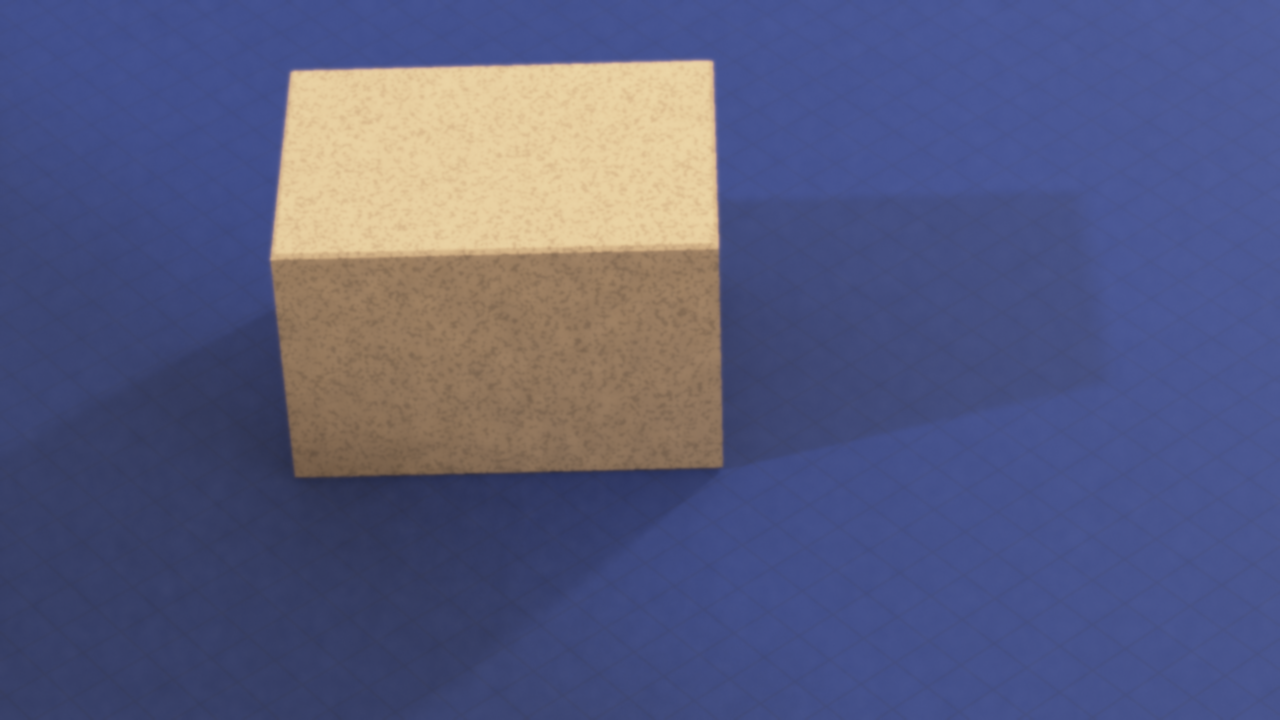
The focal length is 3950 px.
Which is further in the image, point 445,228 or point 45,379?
point 45,379

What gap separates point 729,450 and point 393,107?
0.09 m

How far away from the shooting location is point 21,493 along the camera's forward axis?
2.535ft

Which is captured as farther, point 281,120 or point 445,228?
point 281,120

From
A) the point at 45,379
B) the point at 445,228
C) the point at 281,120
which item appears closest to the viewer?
the point at 445,228

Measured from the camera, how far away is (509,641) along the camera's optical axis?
73.7 cm

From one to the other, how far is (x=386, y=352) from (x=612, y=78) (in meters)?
0.07

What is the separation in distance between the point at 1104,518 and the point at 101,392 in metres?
0.20

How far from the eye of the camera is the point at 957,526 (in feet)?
2.49

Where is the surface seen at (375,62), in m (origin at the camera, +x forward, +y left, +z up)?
(0.880, 0.059, 0.066)

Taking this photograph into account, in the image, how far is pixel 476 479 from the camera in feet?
2.53

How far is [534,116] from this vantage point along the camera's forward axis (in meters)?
0.77

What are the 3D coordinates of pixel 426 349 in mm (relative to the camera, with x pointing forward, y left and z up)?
(752, 41, 2)

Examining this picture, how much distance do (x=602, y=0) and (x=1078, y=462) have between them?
18.6 centimetres

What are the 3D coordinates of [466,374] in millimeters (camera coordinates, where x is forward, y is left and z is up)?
(756, 33, -3)

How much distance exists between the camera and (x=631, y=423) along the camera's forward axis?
0.76 metres

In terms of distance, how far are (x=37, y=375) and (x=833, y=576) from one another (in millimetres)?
171

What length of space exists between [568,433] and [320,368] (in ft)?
0.16

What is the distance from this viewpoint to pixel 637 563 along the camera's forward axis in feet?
2.47

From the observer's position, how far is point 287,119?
30.34 inches

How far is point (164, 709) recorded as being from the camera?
726 millimetres

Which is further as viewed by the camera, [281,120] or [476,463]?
[281,120]

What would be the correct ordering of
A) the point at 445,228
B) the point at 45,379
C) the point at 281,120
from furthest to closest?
the point at 281,120, the point at 45,379, the point at 445,228
